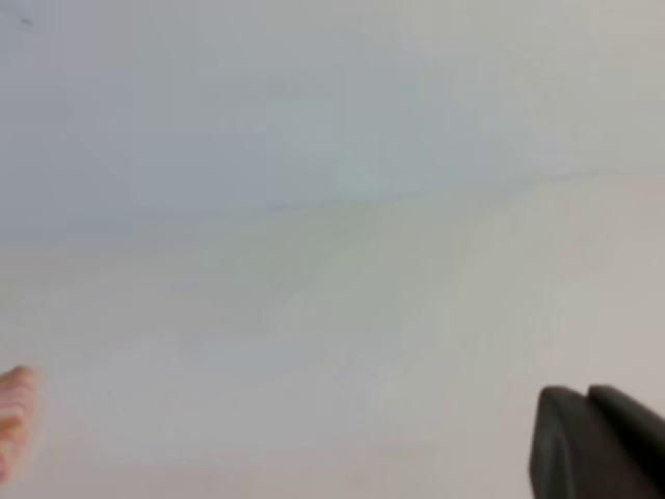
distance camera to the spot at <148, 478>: 14 inches.
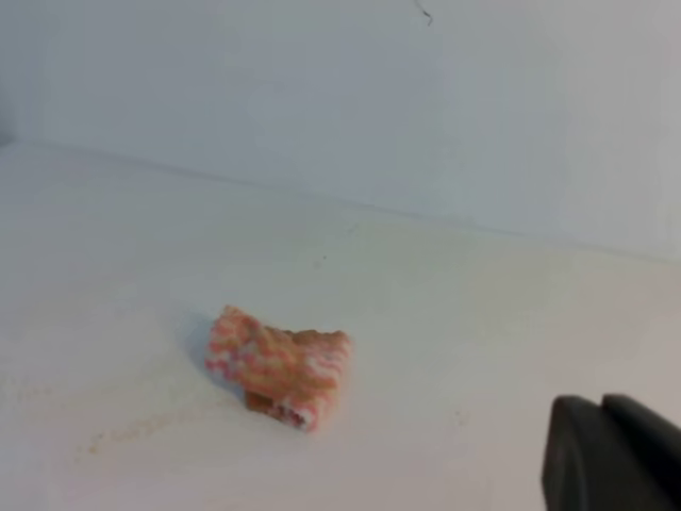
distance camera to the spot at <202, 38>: 23 inches.
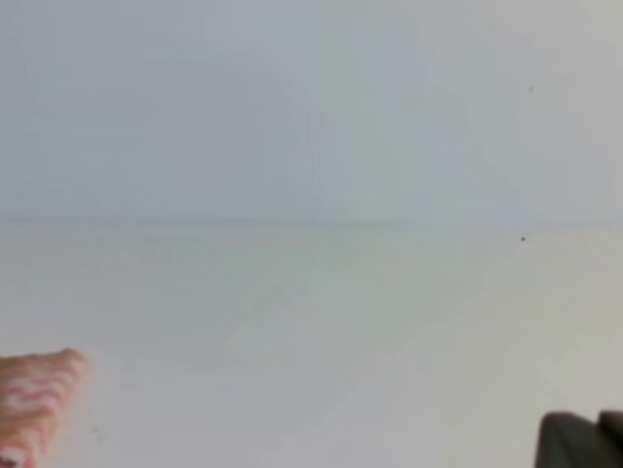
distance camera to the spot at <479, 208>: 25 inches.
